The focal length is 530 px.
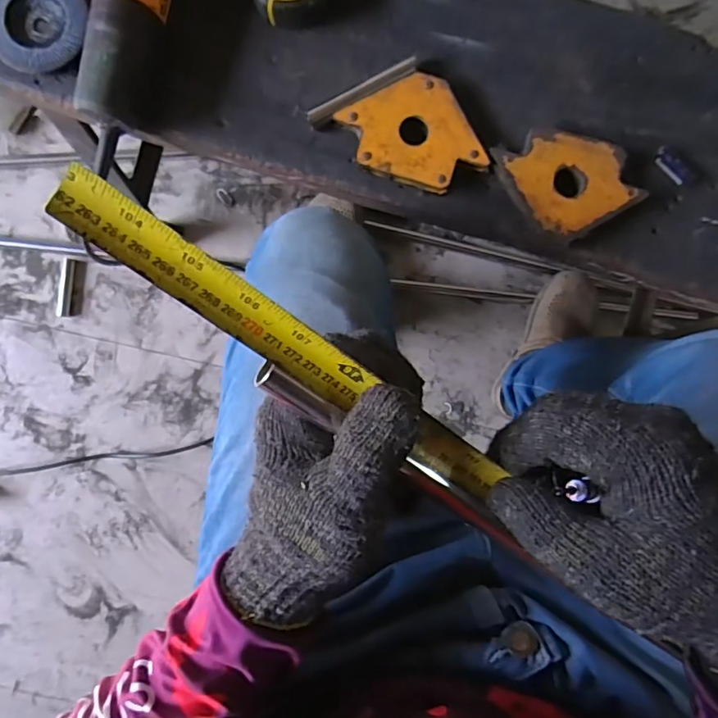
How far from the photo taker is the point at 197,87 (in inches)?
19.63

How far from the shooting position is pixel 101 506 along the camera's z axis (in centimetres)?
87.9

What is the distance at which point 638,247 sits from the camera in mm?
513

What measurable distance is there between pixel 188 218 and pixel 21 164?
0.287 meters

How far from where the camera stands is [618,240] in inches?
20.02

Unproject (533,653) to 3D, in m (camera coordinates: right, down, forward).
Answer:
(0.113, 0.192, 0.342)

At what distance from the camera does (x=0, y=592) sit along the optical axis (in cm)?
86.9

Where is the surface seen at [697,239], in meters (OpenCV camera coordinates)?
(0.330, -0.116, 0.512)

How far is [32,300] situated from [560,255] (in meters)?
0.830

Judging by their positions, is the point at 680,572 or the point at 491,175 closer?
the point at 680,572

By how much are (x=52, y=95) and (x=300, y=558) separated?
517 mm

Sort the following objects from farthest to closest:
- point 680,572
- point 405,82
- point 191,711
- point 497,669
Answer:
point 405,82 > point 497,669 > point 191,711 > point 680,572

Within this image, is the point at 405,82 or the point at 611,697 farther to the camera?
the point at 405,82

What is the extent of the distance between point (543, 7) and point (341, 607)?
567 millimetres

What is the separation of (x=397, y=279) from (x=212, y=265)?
0.719m

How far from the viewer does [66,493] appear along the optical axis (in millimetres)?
875

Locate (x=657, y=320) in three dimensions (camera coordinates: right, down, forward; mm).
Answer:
(518, -66, 911)

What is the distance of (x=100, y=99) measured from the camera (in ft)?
1.505

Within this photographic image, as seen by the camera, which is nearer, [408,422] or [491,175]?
[408,422]

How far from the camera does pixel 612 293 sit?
837mm

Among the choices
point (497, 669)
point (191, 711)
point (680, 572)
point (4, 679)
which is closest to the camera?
point (680, 572)

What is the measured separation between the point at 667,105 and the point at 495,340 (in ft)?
1.484

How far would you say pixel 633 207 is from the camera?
0.498 metres
